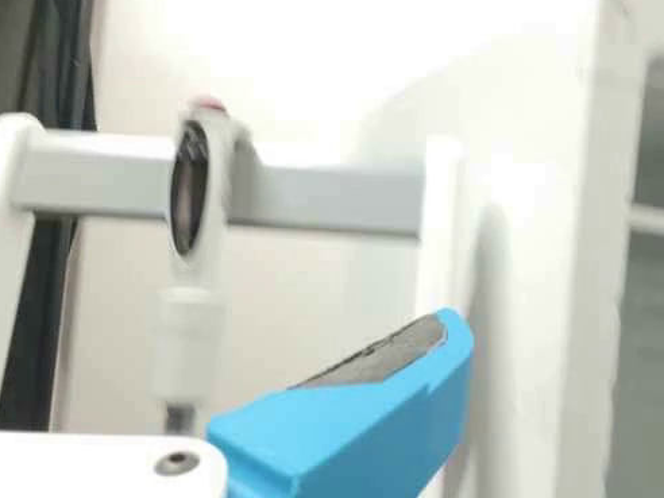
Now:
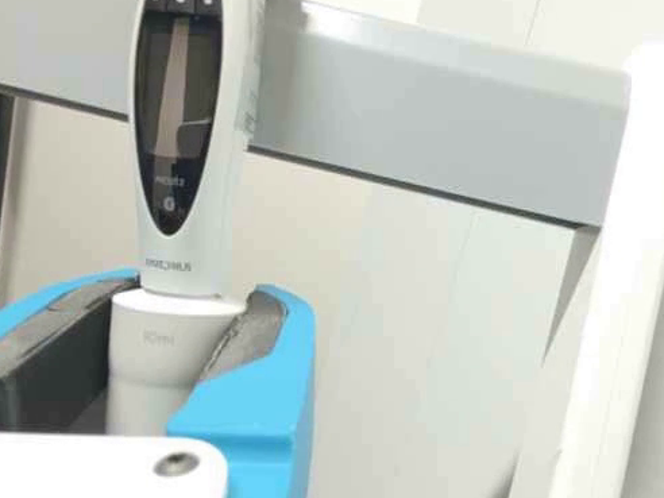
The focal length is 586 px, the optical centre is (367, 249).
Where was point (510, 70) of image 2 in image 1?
[364, 166]
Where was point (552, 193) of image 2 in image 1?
[395, 222]
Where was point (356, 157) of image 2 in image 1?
[290, 220]
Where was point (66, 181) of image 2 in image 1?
[109, 334]
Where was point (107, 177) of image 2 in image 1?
[142, 324]
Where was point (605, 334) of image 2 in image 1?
[430, 288]
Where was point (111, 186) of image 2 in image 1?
[146, 332]
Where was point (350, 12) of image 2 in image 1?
[278, 151]
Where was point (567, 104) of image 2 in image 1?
[395, 177]
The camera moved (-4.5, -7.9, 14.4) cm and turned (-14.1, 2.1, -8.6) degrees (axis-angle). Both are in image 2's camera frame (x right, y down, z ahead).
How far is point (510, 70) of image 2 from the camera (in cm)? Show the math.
Same point in image 1: (364, 166)
Lens distortion: small
Without the rotation = (364, 166) rotated by (14.1, -2.1, 8.6) degrees = (366, 10)
Shift in x = 366 - 510 = -144 px
Pixels from centre = 366 - 367 = -1 px
Depth = (focal length · move right - pixels from centre · move ahead) / shift = (586 · (-4.5) - (-1) · 14.4) / (-144) = (-2637 - (-14.4)) / (-144) = -2622.6 / (-144) = 18.2 cm
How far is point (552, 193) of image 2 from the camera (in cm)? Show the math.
Same point in image 1: (395, 222)
Lens distortion: small
Without the rotation = (395, 222) rotated by (14.1, -2.1, 8.6) degrees = (389, 77)
Shift in x = 389 - 552 = -163 px
Pixels from centre = 389 - 367 = 22 px
Depth = (focal length · move right - pixels from centre · move ahead) / shift = (586 · (-4.5) - 22 · 14.4) / (-163) = (-2637 - 316.8) / (-163) = -2953.8 / (-163) = 18.1 cm
